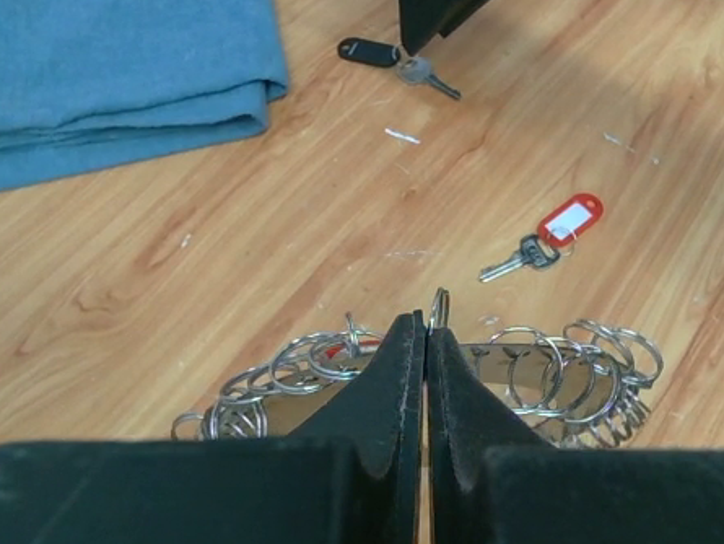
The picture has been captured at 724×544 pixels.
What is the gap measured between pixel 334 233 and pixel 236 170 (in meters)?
0.083

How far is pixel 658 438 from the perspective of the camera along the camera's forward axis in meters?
0.327

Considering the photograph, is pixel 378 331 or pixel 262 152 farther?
pixel 262 152

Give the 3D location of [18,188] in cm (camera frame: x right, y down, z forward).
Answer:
(-22.5, -5.5, 43.9)

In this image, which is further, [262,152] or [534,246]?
[262,152]

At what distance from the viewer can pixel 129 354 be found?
37.9cm

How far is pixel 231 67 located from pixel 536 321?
0.266 m

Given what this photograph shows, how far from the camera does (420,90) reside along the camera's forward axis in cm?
44.8

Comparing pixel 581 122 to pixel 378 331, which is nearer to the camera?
pixel 378 331

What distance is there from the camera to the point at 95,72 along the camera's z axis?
0.456 meters

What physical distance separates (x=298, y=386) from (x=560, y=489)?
0.327 meters

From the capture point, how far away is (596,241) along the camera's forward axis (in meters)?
0.382

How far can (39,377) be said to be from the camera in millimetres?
379

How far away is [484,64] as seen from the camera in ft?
1.490

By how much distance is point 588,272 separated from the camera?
1.226ft

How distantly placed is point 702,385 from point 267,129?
31.9 centimetres

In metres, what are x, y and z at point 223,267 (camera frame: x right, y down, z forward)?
(-0.083, -0.003, 0.398)
